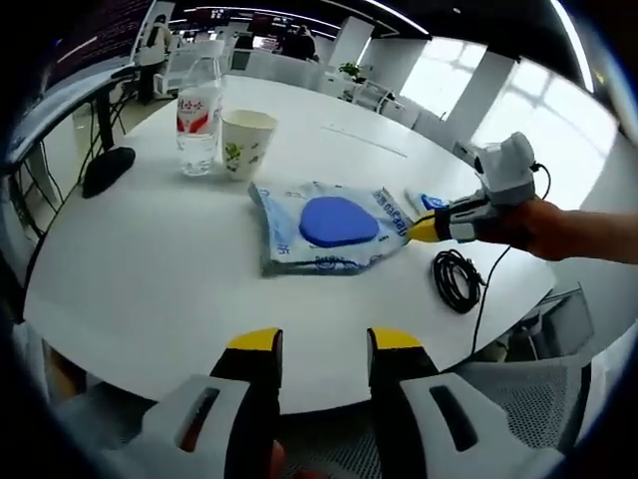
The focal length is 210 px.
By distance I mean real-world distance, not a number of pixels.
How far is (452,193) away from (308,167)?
48.7cm

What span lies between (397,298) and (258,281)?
0.15 m

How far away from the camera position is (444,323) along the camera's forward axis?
0.22 m

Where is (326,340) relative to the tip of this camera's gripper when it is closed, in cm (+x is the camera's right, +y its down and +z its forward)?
(0.4, 3.7, 4.1)

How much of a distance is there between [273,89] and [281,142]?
1.787ft

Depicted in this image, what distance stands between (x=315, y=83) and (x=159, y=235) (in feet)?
3.84

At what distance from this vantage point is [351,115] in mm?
739

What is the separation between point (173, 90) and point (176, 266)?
8.385 feet

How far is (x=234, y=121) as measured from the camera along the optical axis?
0.22 metres

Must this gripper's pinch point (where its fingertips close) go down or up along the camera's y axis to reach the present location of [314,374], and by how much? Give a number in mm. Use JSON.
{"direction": "down", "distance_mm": 58}

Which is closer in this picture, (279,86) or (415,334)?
(415,334)

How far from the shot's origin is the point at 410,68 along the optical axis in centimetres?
327.7

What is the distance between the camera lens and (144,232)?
0.518 feet

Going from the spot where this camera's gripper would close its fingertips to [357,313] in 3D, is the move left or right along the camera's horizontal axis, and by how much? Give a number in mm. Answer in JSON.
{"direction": "right", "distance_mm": 34}

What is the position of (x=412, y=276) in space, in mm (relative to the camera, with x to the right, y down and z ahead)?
(113, 50, 254)

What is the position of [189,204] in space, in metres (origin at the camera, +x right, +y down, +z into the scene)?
(-0.155, -0.039, 0.203)

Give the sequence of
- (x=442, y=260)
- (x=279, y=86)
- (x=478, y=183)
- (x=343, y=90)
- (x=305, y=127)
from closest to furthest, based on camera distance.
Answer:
(x=442, y=260)
(x=305, y=127)
(x=279, y=86)
(x=478, y=183)
(x=343, y=90)

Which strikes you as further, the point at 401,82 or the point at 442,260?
the point at 401,82

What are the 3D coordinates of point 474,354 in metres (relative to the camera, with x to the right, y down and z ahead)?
(0.203, 0.159, 0.200)

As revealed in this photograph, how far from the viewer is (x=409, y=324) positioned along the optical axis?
0.669 feet

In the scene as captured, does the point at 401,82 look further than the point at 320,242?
Yes

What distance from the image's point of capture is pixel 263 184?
0.27 meters

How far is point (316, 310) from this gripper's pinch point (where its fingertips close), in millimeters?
59

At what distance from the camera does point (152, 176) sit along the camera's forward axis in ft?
0.67

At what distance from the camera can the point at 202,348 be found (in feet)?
0.41

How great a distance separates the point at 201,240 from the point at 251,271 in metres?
0.06

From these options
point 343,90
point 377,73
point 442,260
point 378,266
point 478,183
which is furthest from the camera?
point 377,73
